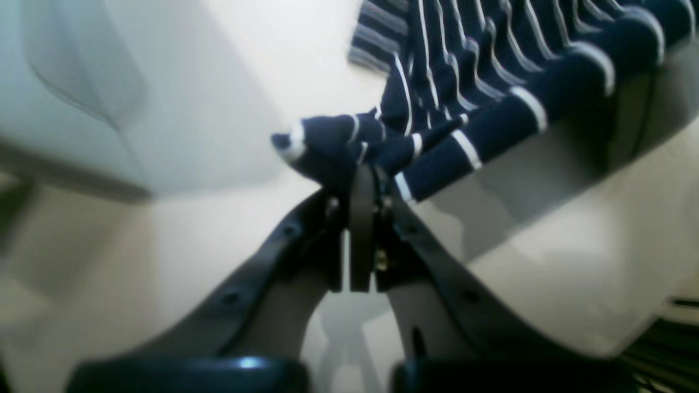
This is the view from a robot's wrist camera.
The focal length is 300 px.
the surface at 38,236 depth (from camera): 12.8 inches.
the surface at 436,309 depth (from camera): 2.6 inches.
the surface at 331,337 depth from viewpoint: 11.7 inches.
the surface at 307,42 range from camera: 12.7 inches.
